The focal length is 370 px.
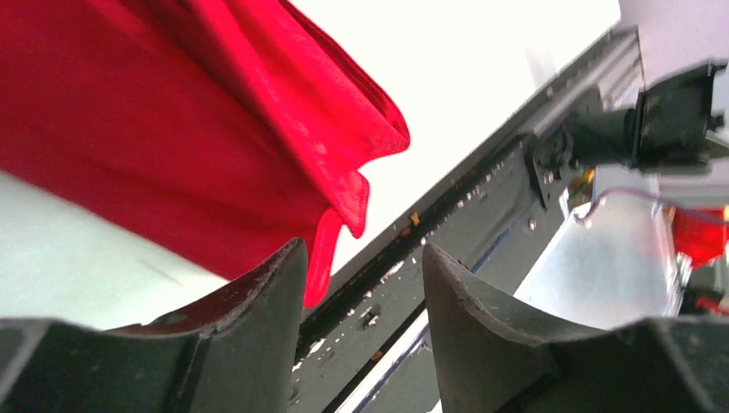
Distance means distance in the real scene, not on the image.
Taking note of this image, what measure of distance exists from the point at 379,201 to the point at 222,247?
112 mm

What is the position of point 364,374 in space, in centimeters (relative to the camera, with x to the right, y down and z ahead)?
(-0.2, 11.4, 25.1)

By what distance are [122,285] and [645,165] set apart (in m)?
0.441

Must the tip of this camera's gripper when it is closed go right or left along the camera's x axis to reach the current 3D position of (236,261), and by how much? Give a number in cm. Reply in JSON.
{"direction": "left", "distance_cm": 6.6}

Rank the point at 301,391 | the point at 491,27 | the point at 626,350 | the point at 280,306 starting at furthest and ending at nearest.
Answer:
the point at 491,27
the point at 301,391
the point at 280,306
the point at 626,350

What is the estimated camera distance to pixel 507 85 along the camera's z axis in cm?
36.1

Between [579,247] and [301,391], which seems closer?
[301,391]

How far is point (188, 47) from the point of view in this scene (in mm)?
166

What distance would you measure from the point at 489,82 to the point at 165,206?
0.956ft

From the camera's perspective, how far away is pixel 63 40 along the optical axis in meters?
0.144

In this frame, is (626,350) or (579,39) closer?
(626,350)

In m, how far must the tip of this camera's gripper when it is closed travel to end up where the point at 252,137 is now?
0.090

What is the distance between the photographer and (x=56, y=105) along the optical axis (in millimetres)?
147

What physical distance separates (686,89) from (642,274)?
1.352ft

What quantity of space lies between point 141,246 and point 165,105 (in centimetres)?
6.6

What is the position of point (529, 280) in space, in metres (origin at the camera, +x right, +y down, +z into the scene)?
(0.170, 0.075, 0.383)

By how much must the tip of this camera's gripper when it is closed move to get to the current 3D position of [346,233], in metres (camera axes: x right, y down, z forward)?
(-0.012, -0.001, 0.094)

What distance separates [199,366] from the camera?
0.180ft

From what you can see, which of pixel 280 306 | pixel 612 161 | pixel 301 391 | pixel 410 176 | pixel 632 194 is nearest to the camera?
pixel 280 306

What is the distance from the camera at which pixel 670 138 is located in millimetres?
329

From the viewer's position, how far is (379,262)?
0.264 meters

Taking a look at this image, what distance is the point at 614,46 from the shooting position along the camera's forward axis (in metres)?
0.542

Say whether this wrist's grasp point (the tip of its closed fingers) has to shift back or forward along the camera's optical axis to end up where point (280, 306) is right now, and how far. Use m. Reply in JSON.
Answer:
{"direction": "back", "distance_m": 0.047}

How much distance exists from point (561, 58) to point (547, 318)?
0.454 metres

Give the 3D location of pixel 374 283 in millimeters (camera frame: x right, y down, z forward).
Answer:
(6, 52, 257)

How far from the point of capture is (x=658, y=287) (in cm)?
68.4
